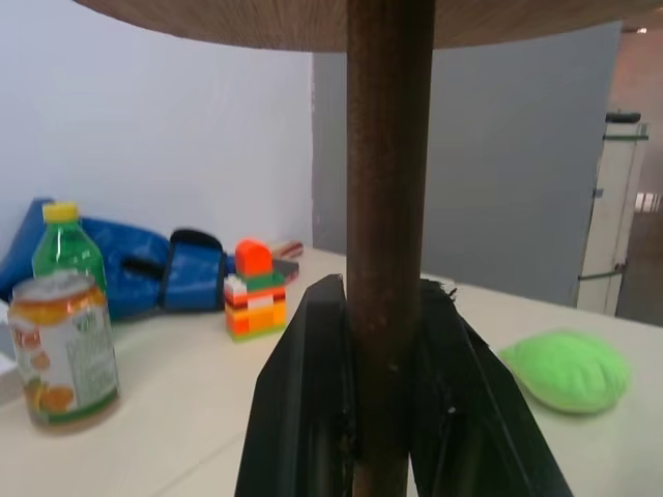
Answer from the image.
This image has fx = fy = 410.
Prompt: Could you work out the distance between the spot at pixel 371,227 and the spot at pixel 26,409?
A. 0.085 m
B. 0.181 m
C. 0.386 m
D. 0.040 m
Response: C.

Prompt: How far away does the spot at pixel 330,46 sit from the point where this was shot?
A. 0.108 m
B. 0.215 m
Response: A.

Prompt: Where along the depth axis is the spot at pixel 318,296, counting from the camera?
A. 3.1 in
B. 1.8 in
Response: A.

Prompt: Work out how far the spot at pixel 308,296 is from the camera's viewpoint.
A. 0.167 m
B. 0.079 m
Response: B.

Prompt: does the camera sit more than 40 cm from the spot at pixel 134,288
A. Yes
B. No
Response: A.

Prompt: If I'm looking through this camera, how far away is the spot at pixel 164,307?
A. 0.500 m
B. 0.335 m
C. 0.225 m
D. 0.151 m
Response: A.

